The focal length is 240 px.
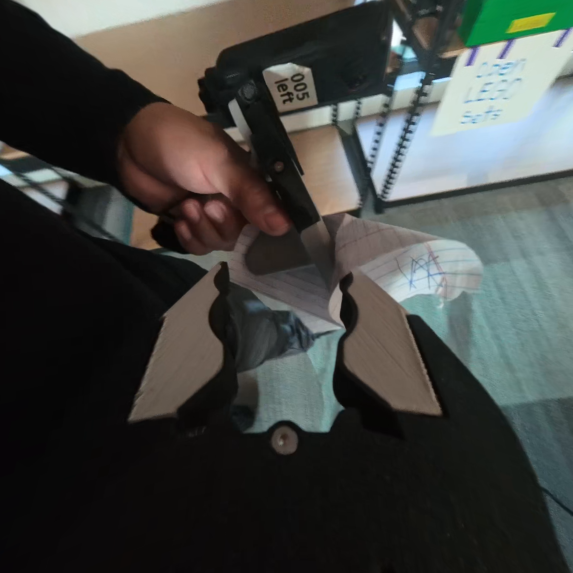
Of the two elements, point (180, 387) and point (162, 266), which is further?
point (162, 266)

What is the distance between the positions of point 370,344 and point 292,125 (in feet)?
5.307

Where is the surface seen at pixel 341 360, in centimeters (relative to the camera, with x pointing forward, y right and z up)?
(7.5, 1.7, -2.3)

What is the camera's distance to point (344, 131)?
1.435m

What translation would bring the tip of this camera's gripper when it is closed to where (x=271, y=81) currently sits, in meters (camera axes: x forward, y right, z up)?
(0.006, -0.010, 0.122)

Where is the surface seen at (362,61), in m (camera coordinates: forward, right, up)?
(0.149, 0.047, 0.139)

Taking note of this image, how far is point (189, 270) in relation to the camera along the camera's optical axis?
33.5cm

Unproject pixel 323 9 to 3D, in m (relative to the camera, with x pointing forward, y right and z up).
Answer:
(0.800, 0.125, 0.922)

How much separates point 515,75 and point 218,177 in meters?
1.041

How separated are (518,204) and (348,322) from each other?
1.591 metres

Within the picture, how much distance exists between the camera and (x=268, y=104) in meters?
0.139

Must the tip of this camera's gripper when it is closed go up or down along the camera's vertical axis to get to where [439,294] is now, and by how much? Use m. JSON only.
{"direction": "down", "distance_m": 0.018}

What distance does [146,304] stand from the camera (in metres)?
0.210

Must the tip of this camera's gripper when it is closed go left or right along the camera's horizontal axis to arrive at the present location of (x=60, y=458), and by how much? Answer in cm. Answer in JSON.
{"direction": "left", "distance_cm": 4.8}

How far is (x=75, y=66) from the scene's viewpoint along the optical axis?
6.14 inches

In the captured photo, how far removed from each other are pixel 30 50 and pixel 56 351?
0.184 meters

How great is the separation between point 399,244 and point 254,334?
40.2 centimetres

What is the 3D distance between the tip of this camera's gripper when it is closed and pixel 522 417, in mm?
1232

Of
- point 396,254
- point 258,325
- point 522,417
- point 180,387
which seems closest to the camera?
point 180,387

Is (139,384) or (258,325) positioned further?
(258,325)

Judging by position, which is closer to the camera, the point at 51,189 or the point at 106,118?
the point at 106,118

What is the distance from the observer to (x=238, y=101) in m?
0.144

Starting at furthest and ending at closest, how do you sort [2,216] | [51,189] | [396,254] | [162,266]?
[51,189], [162,266], [2,216], [396,254]

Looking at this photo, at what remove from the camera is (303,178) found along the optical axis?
1.289 metres

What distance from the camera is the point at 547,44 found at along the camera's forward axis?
0.638m

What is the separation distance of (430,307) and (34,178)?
2.335 metres

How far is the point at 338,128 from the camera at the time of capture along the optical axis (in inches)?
54.71
